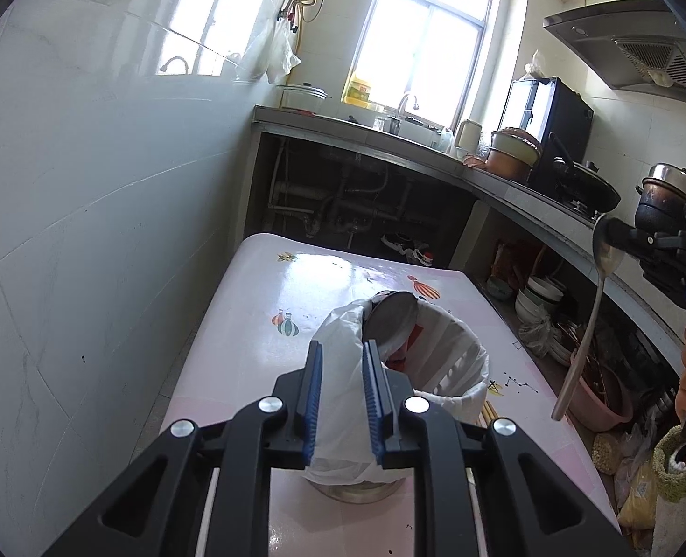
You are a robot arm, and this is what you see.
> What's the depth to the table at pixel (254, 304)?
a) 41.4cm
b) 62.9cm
a
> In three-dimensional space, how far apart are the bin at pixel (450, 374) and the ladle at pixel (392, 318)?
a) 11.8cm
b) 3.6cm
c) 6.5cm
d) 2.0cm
c
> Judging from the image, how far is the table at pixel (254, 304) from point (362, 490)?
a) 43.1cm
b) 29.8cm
b
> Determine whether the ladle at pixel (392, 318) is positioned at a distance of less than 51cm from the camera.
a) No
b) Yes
b
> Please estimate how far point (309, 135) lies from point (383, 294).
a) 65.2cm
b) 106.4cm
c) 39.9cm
b
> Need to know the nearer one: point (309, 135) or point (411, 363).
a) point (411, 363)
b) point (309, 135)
a
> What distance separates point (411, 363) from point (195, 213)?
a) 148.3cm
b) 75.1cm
b
